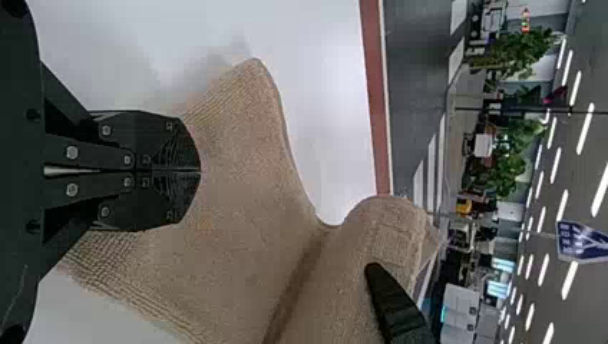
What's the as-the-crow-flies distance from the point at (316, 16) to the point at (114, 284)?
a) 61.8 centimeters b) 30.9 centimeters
b
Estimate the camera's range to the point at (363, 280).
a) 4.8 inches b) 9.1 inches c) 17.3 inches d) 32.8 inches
b
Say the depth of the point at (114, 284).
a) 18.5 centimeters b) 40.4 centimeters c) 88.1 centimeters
a
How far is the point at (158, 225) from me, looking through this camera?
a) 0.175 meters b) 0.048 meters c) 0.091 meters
a
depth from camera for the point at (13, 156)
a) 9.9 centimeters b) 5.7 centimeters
a
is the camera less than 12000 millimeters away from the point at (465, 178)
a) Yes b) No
a
